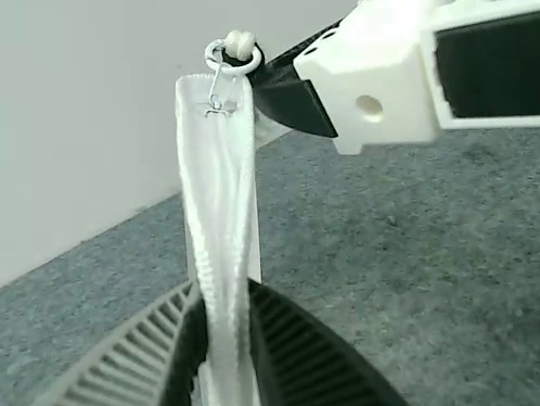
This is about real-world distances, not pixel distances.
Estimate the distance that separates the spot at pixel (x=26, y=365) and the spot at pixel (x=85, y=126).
It comes to 251 millimetres.

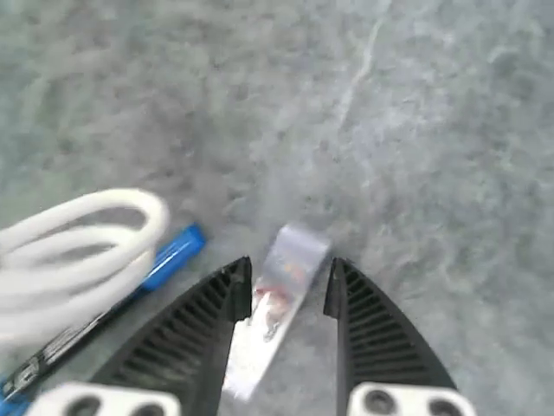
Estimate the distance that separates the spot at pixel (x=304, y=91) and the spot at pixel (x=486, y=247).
It comes to 81 millimetres.

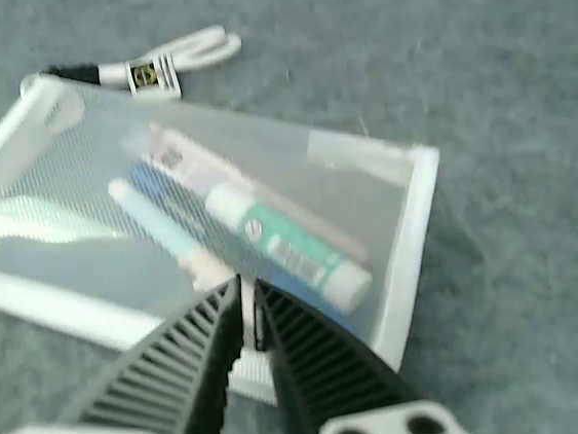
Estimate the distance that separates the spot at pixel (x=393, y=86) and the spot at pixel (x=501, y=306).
It comes to 152 millimetres.

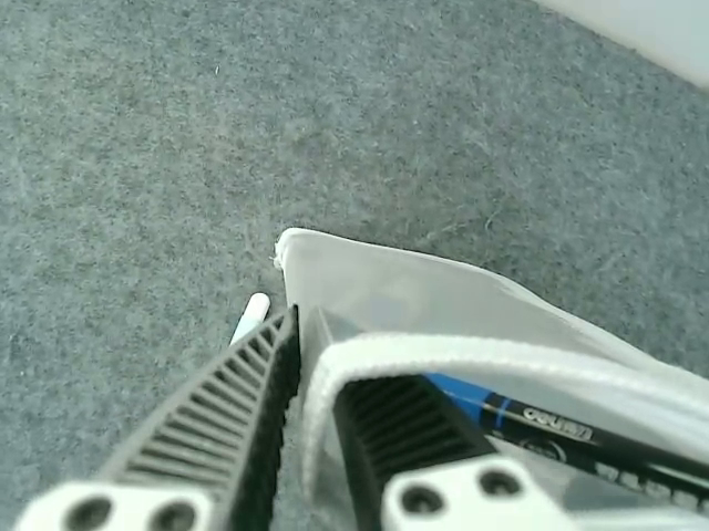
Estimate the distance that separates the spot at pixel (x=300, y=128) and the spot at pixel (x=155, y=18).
It comes to 103 millimetres.

